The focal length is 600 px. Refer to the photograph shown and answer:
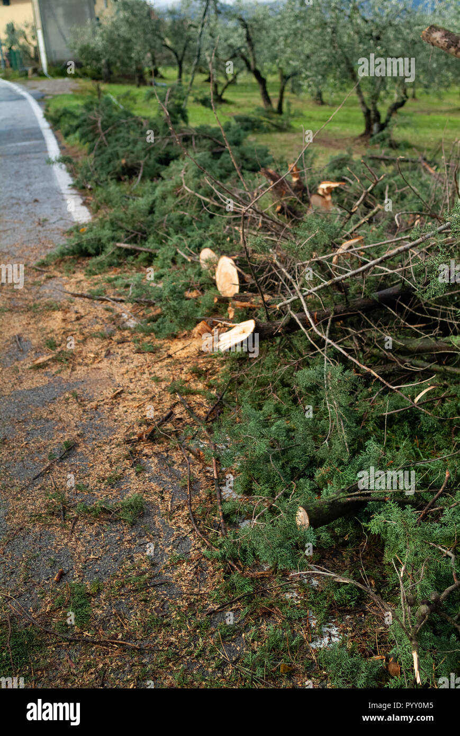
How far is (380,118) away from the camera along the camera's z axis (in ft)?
53.1

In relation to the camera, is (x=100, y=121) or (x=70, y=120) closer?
(x=100, y=121)

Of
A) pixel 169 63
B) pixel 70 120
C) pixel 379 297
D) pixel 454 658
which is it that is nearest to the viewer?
pixel 454 658

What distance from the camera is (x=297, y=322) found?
4918mm

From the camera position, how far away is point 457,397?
4512mm

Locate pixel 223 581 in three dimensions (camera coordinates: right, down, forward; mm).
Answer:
(-35, 1171, 3303)

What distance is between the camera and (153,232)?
789 centimetres

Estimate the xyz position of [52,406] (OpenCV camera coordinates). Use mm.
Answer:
(-1436, 315, 4879)

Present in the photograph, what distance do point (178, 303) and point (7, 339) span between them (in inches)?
68.7

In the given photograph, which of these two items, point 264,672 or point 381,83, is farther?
point 381,83

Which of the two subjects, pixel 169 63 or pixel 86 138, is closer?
pixel 86 138

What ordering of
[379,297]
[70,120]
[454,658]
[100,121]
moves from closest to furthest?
[454,658] < [379,297] < [100,121] < [70,120]

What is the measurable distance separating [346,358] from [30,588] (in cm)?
294

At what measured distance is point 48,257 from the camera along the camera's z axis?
25.4ft

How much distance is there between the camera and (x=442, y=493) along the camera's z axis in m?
3.66

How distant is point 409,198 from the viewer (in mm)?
7719

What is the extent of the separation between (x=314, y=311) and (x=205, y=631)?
2.74 meters

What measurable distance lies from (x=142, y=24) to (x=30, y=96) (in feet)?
18.9

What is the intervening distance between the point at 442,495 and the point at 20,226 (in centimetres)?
765

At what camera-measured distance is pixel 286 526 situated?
3.34 meters

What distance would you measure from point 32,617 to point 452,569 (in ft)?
6.95

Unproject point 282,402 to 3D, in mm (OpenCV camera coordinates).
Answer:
(413, 270, 4699)

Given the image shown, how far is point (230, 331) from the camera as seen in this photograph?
5223 millimetres
